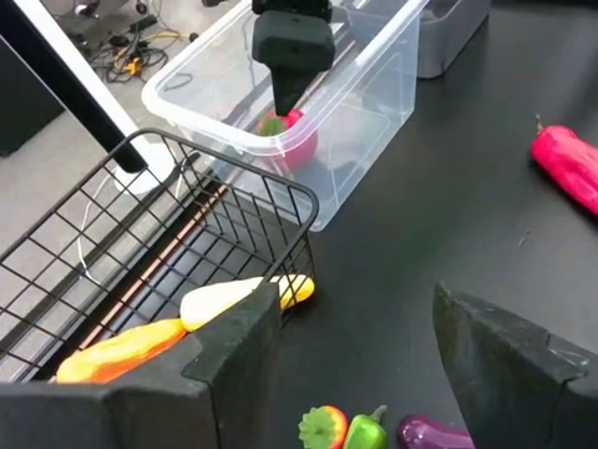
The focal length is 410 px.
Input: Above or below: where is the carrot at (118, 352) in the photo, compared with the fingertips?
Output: below
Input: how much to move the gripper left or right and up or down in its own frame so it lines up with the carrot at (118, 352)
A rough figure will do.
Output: 189 millimetres left; 168 millimetres down
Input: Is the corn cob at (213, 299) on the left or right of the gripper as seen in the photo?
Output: left
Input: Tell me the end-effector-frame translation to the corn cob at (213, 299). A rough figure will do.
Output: 106 millimetres left; 126 millimetres down; 216 millimetres forward
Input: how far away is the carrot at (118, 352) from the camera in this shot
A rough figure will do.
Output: 353 millimetres
